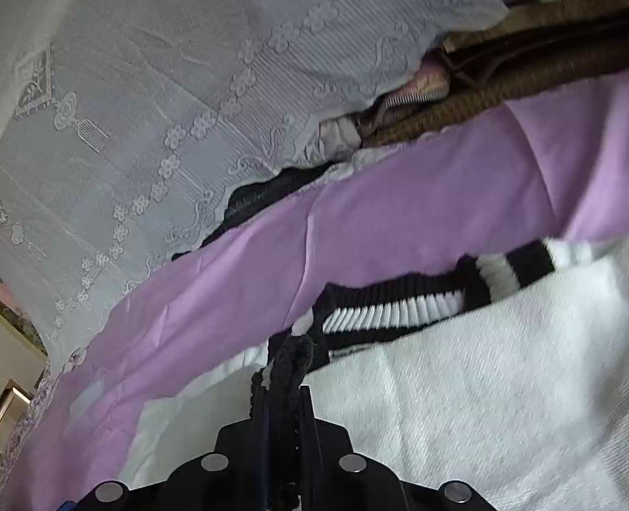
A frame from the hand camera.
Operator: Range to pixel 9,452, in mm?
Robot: ~625 mm
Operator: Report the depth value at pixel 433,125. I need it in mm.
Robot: ~423 mm
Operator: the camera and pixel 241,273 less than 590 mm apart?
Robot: yes
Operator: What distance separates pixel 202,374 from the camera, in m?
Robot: ~0.316 m
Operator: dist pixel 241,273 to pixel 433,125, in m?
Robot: ~0.326 m
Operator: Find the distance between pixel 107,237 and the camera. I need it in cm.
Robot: ~70.1 cm
